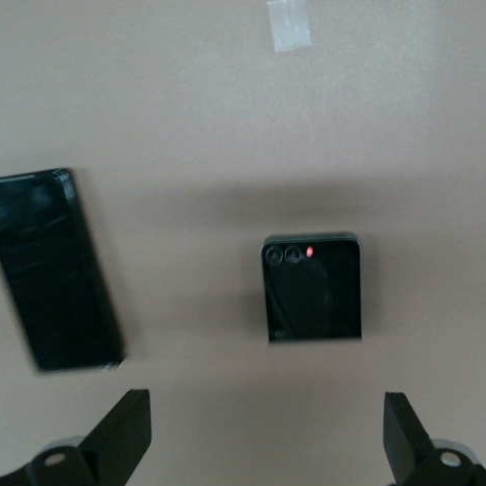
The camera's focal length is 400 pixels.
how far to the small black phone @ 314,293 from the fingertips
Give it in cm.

roughly 13.1cm

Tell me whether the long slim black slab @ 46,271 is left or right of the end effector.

left

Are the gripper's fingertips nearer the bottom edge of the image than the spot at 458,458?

no

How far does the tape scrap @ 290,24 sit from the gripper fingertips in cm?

roughly 22.5cm

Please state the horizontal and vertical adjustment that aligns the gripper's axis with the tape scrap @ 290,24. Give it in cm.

right: 0.8cm, then up: 19.8cm

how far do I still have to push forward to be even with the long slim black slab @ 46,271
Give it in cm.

roughly 13.8cm

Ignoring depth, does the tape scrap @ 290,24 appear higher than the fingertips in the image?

yes

